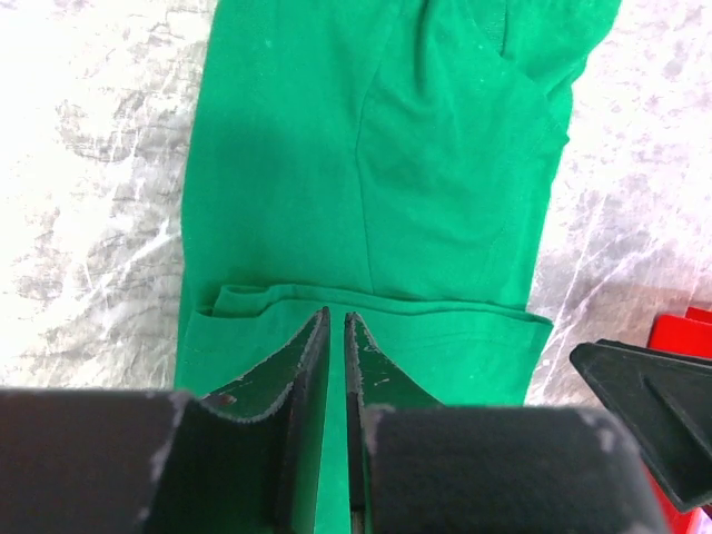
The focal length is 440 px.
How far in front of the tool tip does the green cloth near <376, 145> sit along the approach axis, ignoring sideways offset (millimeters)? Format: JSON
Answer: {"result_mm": 99}
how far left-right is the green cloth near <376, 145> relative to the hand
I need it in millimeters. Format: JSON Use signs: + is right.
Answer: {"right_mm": 15}
